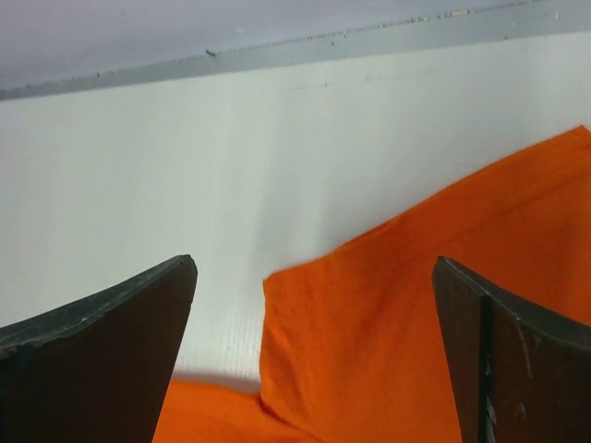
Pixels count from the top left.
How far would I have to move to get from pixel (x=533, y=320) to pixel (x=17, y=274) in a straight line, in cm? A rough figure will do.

37

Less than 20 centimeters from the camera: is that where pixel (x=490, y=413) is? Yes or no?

Yes.

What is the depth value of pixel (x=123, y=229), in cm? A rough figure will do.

28

